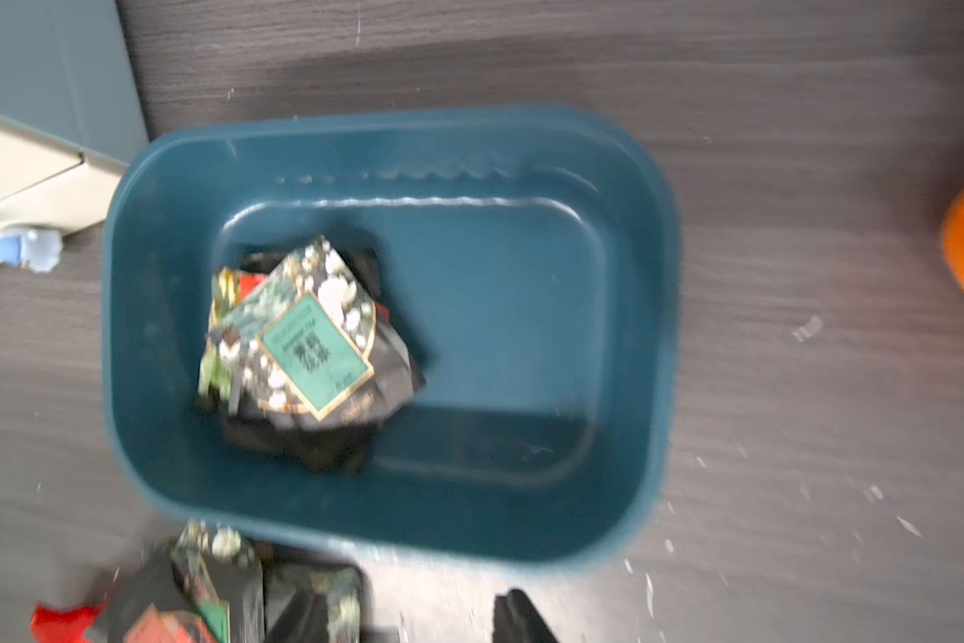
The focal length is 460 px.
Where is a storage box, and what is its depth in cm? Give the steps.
Location: (397, 120)
Endpoints: (102, 333), (677, 340)
Size in the image = √((677 − 102)² + (340 − 333)²) = 575 px
Real size ≈ 24.7 cm
Distance = focal length × real size ÷ size in the image = 460 × 24.7 ÷ 575 = 19.8 cm
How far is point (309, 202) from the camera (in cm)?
25.7
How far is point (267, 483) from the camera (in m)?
0.24
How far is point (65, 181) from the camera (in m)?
0.24
